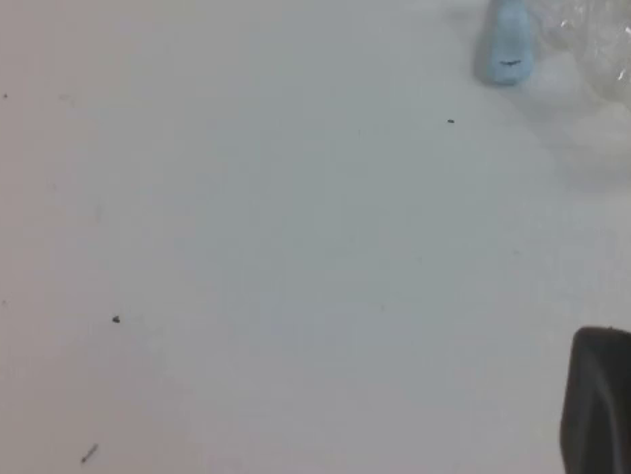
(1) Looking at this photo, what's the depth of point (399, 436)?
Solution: roughly 9.7 in
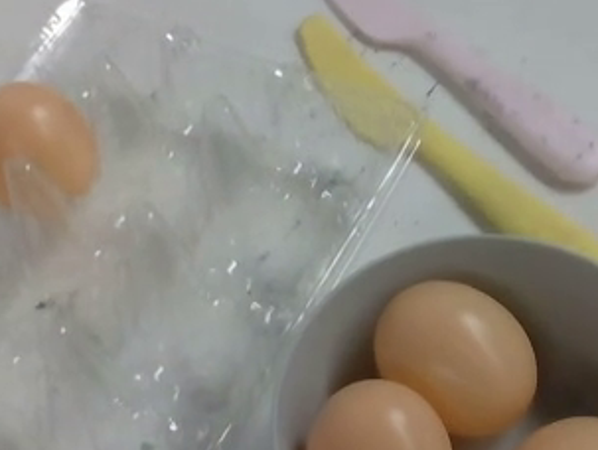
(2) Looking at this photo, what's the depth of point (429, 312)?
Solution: roughly 13.9 in
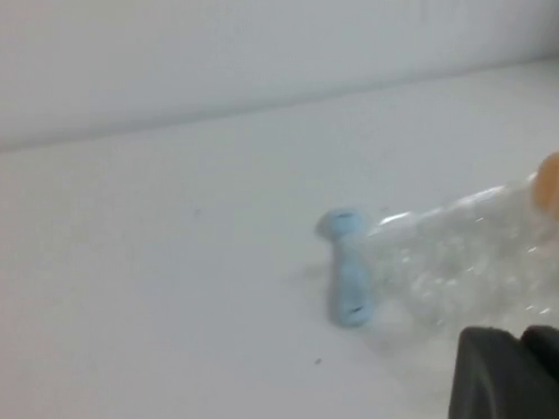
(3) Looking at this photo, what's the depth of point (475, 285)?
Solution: roughly 17.2 in
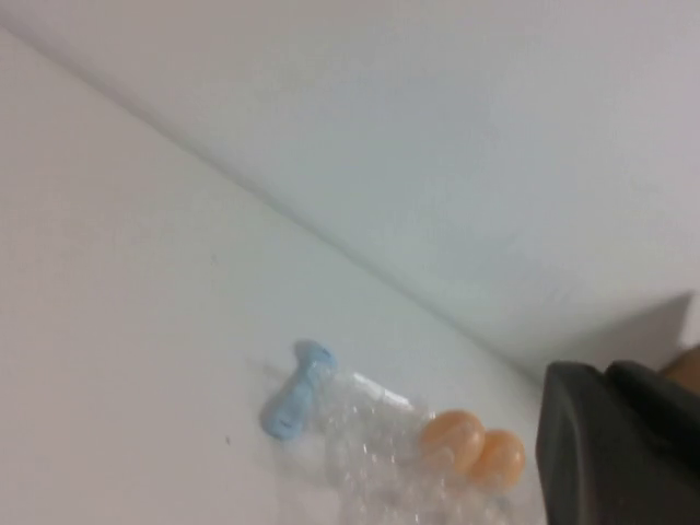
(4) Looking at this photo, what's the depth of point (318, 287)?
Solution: roughly 25.1 in
